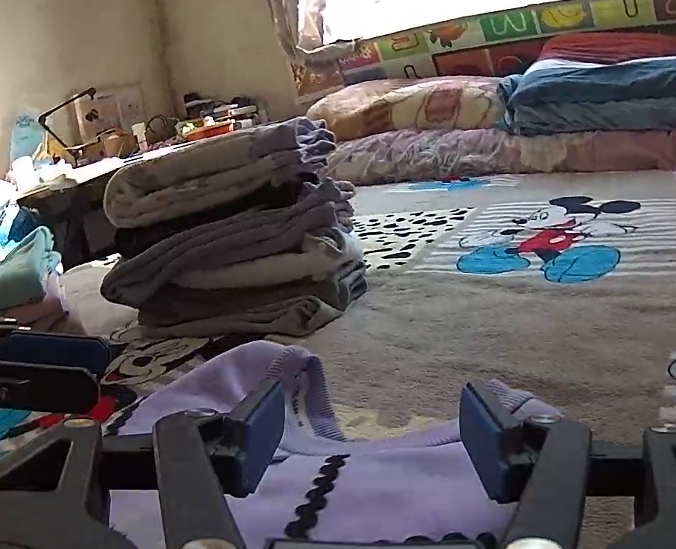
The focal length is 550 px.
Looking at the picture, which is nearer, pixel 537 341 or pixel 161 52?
pixel 537 341

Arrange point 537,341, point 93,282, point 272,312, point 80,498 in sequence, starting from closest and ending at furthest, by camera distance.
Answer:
point 80,498, point 537,341, point 272,312, point 93,282

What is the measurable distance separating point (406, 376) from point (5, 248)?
1.329 metres

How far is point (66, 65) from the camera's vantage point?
6.372 feet

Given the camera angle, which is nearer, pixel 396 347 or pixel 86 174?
pixel 396 347

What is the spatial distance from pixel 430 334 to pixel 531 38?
1.313 meters

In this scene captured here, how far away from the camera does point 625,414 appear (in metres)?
0.283

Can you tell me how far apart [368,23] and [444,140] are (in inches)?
29.77

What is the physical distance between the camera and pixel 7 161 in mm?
1721

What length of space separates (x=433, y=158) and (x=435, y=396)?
0.947 m

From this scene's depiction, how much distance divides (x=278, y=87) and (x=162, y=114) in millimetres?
638

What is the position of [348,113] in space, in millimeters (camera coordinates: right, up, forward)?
(24, 433, 1453)

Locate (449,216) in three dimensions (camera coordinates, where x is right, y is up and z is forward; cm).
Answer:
(17.5, 9.2, 86.3)

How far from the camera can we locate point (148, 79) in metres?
2.284

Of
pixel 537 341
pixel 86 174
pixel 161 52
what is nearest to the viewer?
pixel 537 341

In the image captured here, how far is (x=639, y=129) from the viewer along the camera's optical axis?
97.5 centimetres

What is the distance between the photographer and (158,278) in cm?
56.8

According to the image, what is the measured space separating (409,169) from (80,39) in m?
1.614

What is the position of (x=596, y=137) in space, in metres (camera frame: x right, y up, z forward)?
(0.523, 0.279, 1.017)

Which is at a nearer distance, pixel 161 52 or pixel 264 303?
pixel 264 303

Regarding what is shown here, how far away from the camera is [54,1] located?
6.116ft

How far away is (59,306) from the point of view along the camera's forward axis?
0.591 metres

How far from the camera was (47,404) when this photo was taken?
0.202 metres
